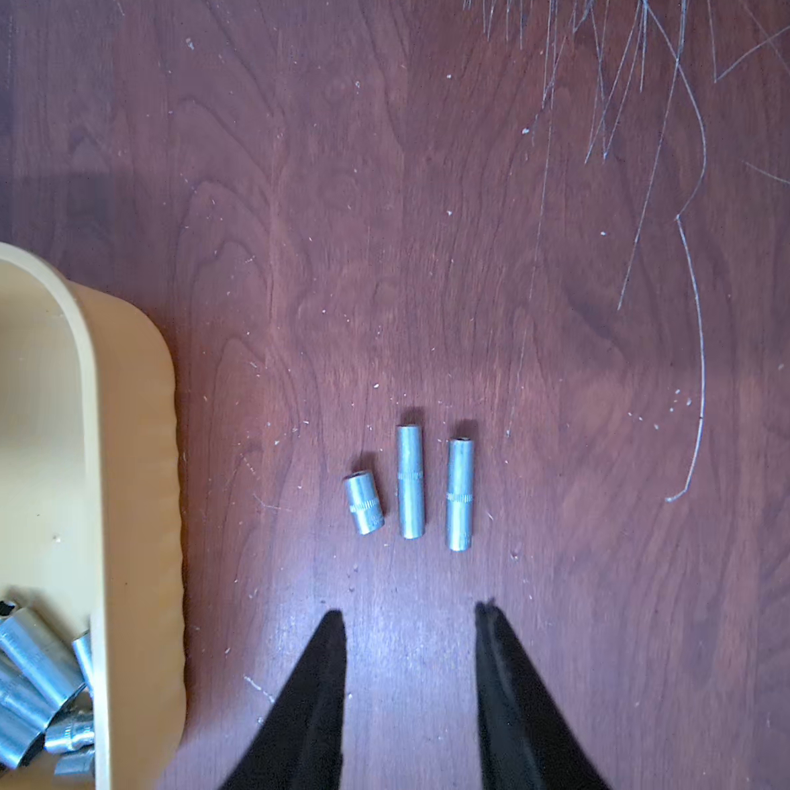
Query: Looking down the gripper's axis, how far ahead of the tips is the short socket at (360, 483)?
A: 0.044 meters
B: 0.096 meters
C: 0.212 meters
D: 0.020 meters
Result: B
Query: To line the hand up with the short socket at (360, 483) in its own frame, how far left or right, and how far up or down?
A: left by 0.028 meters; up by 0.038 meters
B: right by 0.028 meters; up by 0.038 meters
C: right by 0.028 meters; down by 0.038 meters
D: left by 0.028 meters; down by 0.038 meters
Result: D
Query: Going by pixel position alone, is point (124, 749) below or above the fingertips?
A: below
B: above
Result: A
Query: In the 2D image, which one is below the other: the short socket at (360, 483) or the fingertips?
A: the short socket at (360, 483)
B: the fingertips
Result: B
